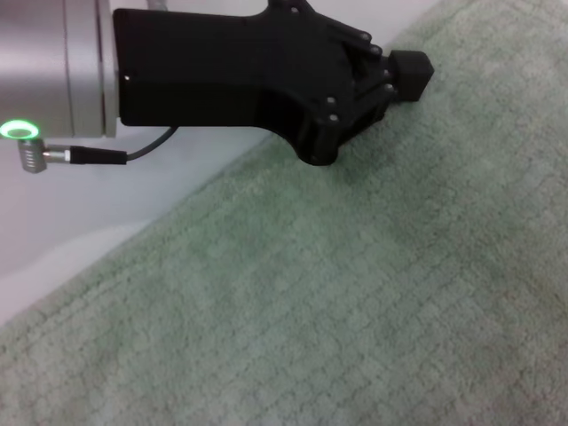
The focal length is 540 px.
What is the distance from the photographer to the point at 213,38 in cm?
20.7

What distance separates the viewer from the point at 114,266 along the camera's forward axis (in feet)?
0.844

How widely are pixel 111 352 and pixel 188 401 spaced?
43mm

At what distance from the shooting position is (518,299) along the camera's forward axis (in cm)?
21.5

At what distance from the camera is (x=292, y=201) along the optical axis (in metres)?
0.256

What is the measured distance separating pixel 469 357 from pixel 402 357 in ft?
0.082

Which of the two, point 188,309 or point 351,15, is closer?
point 188,309

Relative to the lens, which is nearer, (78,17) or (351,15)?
(78,17)

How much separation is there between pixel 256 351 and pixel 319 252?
0.168ft

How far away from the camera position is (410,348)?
216 millimetres

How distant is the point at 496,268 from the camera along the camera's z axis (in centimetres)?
22.2

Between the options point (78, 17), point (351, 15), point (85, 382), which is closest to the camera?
point (78, 17)

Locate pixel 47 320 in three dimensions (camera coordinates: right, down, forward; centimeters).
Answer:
(-11.2, 4.9, 25.1)

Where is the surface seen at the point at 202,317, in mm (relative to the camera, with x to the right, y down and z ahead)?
(-39, 46, 240)

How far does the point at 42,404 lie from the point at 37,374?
14 millimetres

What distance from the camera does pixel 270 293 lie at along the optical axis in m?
0.238

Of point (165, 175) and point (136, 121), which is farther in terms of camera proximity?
point (165, 175)

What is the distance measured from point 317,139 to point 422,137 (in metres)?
0.066

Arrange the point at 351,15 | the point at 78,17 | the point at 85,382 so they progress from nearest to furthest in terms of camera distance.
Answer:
1. the point at 78,17
2. the point at 85,382
3. the point at 351,15

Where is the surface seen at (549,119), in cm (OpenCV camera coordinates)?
(11.8, -4.3, 24.7)

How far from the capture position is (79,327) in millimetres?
247

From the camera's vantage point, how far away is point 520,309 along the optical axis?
214 mm

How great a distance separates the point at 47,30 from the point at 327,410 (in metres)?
0.172
